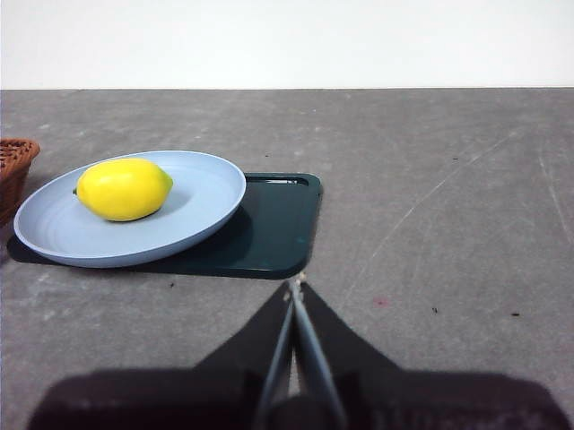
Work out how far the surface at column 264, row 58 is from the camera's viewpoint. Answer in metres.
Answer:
The surface at column 264, row 58 sits about 0.740 metres away.
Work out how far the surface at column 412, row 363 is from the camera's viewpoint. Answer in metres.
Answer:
The surface at column 412, row 363 sits about 0.248 metres away.
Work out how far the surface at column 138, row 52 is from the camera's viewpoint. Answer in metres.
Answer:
The surface at column 138, row 52 sits about 0.765 metres away.
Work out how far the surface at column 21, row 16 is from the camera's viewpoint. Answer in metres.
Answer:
The surface at column 21, row 16 sits about 0.758 metres away.
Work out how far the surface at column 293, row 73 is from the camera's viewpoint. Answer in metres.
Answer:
The surface at column 293, row 73 sits about 0.746 metres away.
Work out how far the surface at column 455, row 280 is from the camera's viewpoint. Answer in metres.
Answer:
The surface at column 455, row 280 sits about 0.307 metres away.
